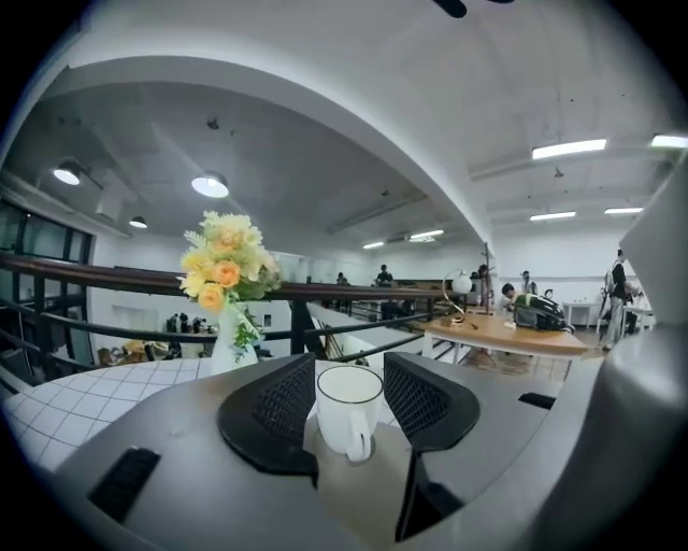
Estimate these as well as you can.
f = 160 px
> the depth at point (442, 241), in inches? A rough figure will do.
197 in
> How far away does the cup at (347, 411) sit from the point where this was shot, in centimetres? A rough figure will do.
13 cm
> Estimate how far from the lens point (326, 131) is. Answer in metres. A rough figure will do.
1.95 m
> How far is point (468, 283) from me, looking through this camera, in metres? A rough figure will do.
0.94 m
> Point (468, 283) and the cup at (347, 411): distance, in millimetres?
1142 mm
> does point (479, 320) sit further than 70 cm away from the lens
yes
